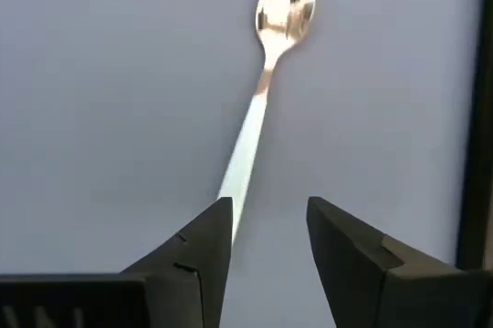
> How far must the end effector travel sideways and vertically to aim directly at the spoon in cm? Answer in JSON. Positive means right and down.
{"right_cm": 0.8, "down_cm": -7.5}
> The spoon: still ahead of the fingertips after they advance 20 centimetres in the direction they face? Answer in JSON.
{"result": false}
